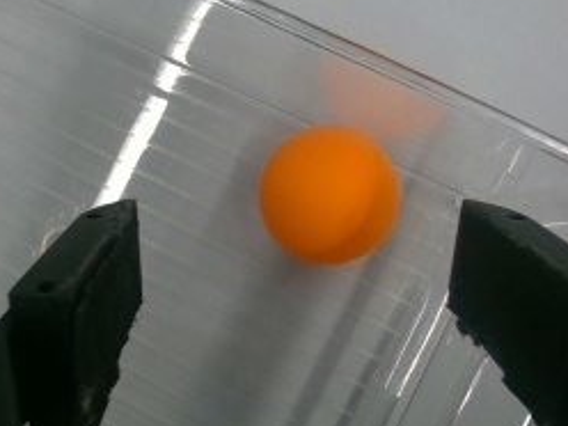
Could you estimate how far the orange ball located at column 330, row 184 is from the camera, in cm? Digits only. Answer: 13.1
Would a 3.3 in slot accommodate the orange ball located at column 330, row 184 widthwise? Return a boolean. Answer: true
